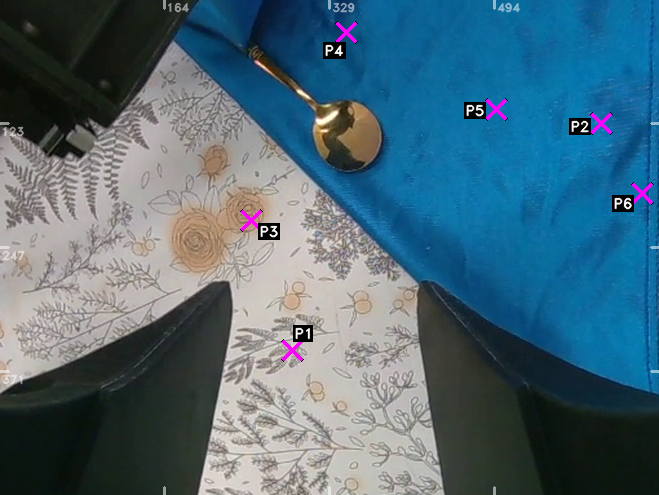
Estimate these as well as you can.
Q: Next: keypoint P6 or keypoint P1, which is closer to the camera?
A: keypoint P6
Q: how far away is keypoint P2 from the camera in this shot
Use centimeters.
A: approx. 27.2cm
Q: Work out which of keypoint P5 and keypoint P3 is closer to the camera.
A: keypoint P5
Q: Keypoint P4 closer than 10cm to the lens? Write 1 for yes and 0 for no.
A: 0
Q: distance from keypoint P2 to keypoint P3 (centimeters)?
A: approx. 21.5cm
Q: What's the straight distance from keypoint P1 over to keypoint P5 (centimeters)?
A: approx. 19.8cm
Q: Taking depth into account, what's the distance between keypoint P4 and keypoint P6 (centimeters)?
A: approx. 19.0cm
